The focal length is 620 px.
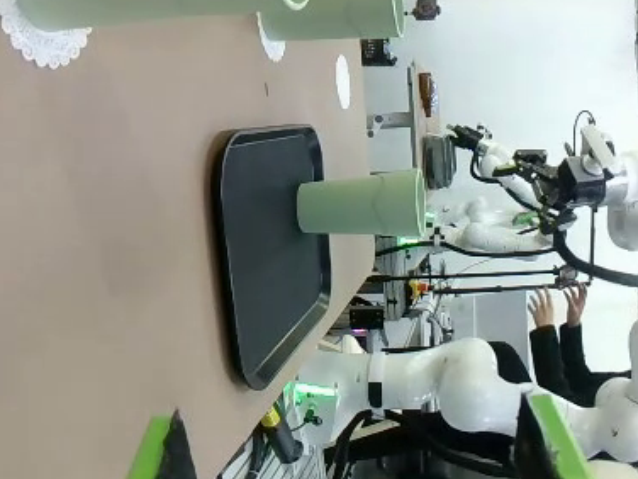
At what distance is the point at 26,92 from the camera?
1.044 feet

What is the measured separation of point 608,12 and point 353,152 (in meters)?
2.960

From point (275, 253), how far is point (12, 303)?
0.418m

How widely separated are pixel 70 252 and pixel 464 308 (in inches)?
103.00

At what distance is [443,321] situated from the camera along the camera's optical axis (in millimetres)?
2868

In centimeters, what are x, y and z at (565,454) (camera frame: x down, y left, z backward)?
(4.0, -4.5, -10.3)

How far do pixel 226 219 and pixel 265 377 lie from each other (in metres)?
0.178

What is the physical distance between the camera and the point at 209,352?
543 mm

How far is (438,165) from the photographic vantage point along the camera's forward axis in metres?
2.606

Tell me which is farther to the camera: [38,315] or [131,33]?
[131,33]

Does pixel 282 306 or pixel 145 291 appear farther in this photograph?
pixel 282 306

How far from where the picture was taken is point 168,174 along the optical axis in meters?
0.482

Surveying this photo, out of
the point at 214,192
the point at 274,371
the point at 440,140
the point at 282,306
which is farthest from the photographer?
the point at 440,140

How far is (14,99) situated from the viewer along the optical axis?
1.015 feet

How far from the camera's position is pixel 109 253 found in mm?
402

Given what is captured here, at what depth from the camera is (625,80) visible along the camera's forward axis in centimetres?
337.4

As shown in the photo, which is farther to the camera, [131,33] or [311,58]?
[311,58]

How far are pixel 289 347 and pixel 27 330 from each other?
430mm

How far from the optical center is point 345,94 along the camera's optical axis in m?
1.079

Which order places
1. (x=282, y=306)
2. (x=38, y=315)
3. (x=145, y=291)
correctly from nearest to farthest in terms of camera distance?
(x=38, y=315) → (x=145, y=291) → (x=282, y=306)

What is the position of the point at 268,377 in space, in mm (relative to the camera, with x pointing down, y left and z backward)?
(148, 54, -646)

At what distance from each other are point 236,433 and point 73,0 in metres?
0.434

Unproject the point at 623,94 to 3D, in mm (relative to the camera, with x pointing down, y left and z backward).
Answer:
(-883, -1874, -3401)
